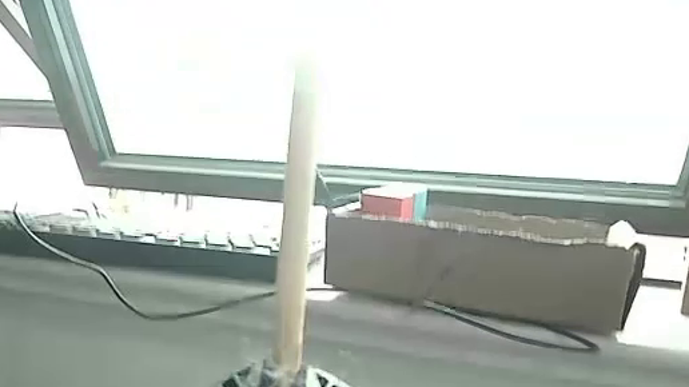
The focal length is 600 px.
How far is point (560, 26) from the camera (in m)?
0.630
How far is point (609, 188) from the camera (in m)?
0.693
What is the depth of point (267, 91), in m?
0.782
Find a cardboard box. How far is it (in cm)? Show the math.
Position in the image: (480, 264)
Edge pixels: (326, 251), (639, 280)
Span in the image = √((639 − 326)² + (280 − 251)²) = 314 px
True span ≈ 18.2 cm
Distance = focal length × true span ÷ span in the image = 600 × 18.2 ÷ 314 = 34.8 cm
